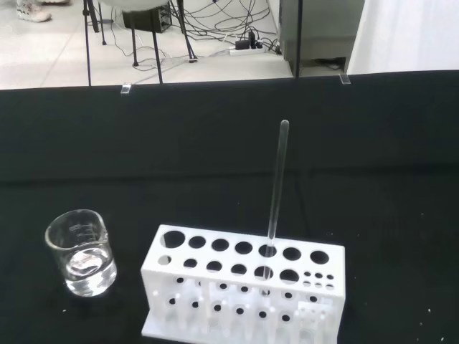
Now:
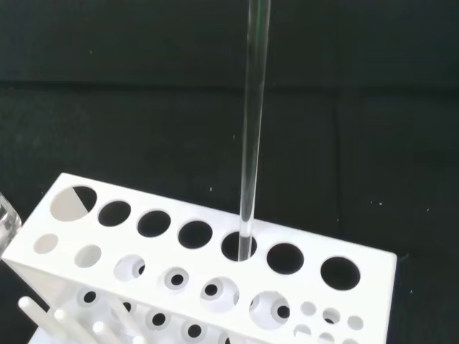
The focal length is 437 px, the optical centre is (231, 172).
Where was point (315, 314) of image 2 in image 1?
[311, 275]
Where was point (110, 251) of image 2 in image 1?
[201, 259]
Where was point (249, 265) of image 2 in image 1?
[274, 258]
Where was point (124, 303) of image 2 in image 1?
[194, 302]
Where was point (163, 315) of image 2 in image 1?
[219, 305]
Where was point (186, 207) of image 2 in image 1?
[236, 235]
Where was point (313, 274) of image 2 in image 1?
[306, 259]
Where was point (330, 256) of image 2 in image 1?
[314, 250]
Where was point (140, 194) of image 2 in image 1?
[209, 231]
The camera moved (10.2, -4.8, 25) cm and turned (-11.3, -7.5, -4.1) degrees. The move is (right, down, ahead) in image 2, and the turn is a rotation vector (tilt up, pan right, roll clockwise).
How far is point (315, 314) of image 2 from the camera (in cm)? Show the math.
Same point in image 1: (311, 275)
Lens distortion: small
Without the rotation = (311, 275) rotated by (11.3, 7.5, 4.1) degrees = (364, 196)
Shift in y = 196 − 314 = -118 px
Pixels from centre = 196 − 172 = 24 px
Depth = (focal length × move down − pixels from centre × move ahead) / shift = (437 × (-4.8) − 24 × 25) / (-118) = (-2097.6 − 600) / (-118) = -2697.6 / (-118) = 22.9 cm
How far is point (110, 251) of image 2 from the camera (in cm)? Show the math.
Same point in image 1: (201, 259)
Lens distortion: small
Without the rotation = (201, 259) rotated by (11.3, 7.5, 4.1) degrees = (255, 171)
Shift in x = 255 − 110 = 145 px
Pixels from centre = 255 − 231 = 24 px
Depth = (focal length × move right − pixels from centre × move ahead) / shift = (437 × 10.2 − 24 × 25) / 145 = (4457.4 − 600) / 145 = 3857.4 / 145 = 26.6 cm
